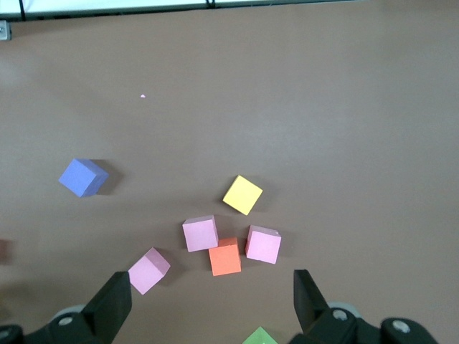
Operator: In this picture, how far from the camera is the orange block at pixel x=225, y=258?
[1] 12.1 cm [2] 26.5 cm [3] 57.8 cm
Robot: [3]
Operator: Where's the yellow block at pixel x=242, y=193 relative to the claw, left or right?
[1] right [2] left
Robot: [1]
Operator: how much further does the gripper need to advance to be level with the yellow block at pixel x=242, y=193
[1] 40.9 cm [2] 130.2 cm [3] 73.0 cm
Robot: [1]
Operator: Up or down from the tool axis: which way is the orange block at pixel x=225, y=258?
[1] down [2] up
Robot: [1]
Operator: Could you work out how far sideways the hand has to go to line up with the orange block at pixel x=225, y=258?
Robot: Right: 0.3 cm
